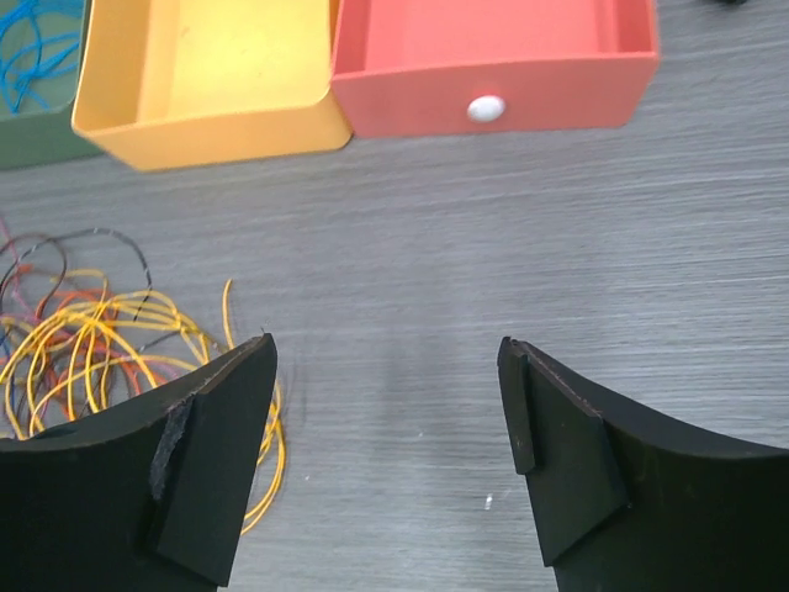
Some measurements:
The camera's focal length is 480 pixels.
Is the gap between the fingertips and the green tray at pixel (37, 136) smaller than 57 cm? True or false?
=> true
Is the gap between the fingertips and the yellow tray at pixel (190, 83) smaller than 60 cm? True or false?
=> true
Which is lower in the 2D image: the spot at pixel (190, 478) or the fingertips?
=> the spot at pixel (190, 478)
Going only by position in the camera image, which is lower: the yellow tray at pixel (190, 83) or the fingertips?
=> the fingertips
